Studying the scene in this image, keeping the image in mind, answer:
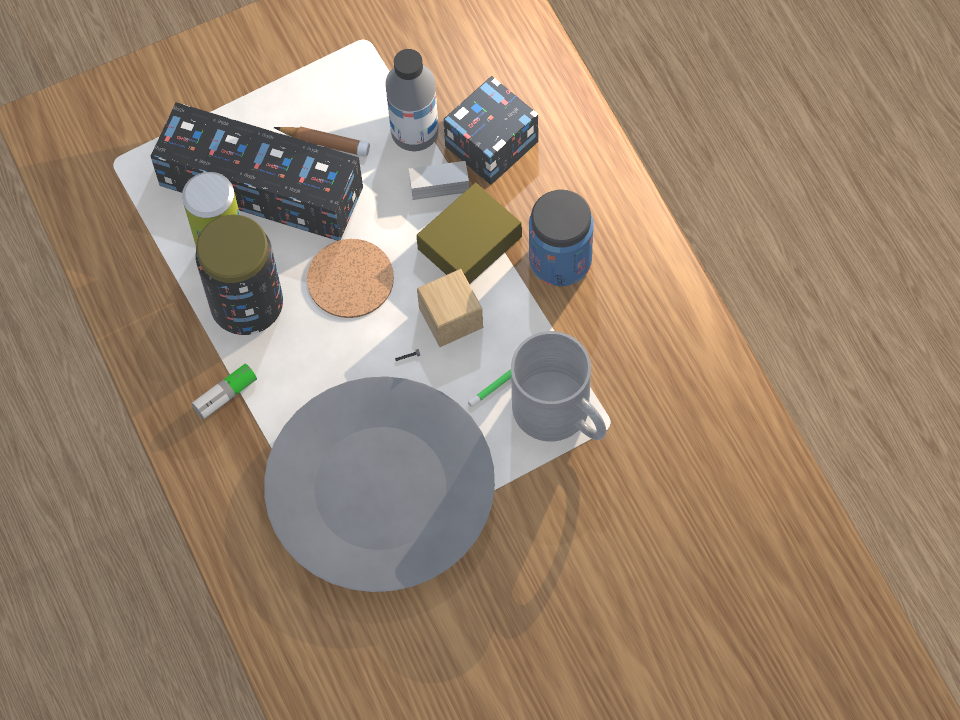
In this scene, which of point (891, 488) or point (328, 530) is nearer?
point (328, 530)

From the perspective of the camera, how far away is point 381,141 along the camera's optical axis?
2.54m

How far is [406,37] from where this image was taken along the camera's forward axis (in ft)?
8.53

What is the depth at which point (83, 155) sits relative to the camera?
2.55 meters

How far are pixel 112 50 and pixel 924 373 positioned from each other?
4.331 feet

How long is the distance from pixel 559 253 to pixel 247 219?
321 mm

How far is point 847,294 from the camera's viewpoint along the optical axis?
3367 mm

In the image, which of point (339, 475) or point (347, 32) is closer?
point (339, 475)

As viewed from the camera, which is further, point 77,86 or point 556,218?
point 77,86

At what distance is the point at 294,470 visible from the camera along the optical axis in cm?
237.3

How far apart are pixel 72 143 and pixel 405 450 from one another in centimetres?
52.3

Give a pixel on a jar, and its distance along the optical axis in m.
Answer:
(239, 274), 2.328 m

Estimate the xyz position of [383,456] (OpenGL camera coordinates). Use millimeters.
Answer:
(-99, -99, -2385)

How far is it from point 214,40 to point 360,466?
546mm

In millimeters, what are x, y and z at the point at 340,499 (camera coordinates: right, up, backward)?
(-142, -142, -2366)

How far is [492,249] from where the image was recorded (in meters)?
2.45

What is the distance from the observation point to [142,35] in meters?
3.58

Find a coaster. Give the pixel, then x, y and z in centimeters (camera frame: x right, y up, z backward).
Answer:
[350, 278], at (-13.8, 8.7, -247.0)

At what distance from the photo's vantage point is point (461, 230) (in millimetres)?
2456
